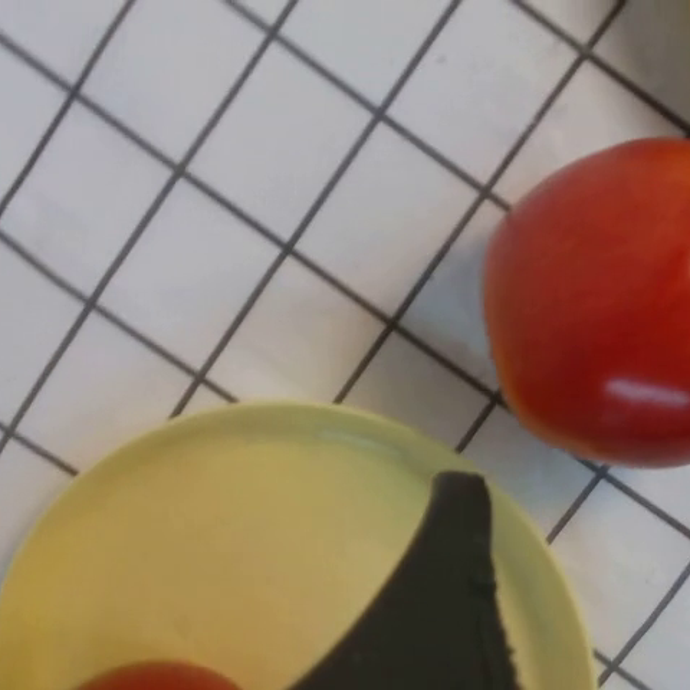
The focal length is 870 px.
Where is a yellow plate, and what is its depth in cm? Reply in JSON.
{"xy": [233, 538], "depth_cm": 28.1}
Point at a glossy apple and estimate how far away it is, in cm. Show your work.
Position in the image: (643, 312)
Edges: (624, 144), (659, 464)
Size in pixels = sqrt((659 - 624)^2 + (464 - 144)^2) = 322 px
Physical size: about 7.7 cm
Depth = focal length * physical size / size in pixels = 870 * 7.7 / 322 = 20.8 cm
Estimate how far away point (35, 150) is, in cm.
27.9
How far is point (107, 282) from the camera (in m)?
0.282
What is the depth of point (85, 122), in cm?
27.6
